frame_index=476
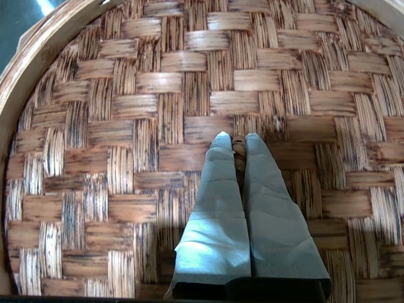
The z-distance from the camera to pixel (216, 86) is 14.2 cm.
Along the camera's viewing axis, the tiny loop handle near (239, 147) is 13.2 cm out.
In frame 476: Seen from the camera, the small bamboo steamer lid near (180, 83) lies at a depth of 14.4 cm.
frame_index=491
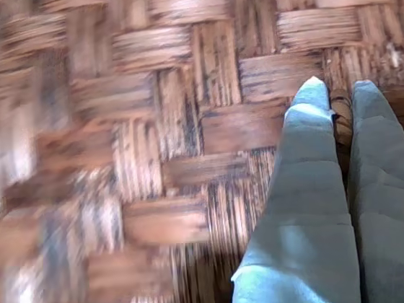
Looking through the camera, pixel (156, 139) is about 14.8 cm away.
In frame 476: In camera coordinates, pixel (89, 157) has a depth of 14.1 cm.
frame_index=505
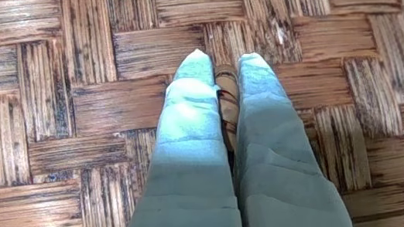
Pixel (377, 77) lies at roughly 15.5 cm from the camera.
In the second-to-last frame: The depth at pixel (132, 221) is 14.5 cm.
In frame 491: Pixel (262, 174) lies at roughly 14.0 cm from the camera.
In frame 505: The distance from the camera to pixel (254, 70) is 13.9 cm.
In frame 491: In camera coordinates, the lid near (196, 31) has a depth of 15.3 cm.
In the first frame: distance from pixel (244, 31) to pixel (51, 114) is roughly 11.5 cm
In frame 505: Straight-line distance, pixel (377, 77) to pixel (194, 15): 5.9 cm.
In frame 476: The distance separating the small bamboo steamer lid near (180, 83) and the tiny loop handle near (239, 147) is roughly 4.6 cm.
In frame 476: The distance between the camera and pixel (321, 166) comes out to 13.0 cm.
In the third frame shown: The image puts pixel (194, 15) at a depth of 14.8 cm.
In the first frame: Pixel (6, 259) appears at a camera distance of 14.1 cm.
